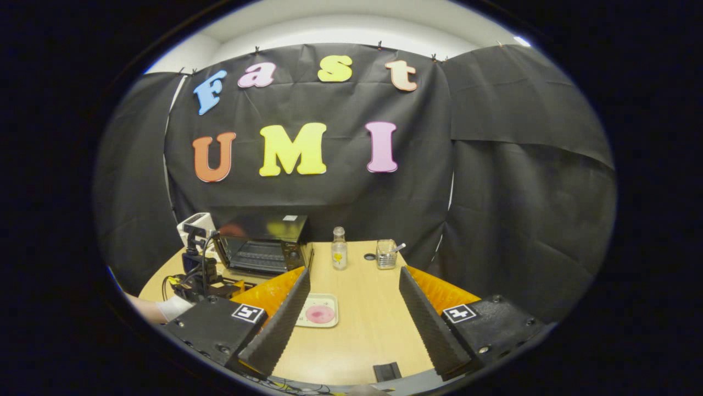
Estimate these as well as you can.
- the tray at <317, 314> camera distance (centimeters): 40.3
- 3D dist the surface at <333, 123> to the surface at <322, 106> (centimeters): 12.5
- the surface at <322, 106> distance from viewpoint (centimeters): 77.6
- depth at the surface at <333, 123> (centimeters): 80.5
- estimated 3D distance, the surface at <291, 124> to the tray at <317, 314> (centimeters): 92.9
- the surface at <289, 131> range from camera (centimeters): 78.8
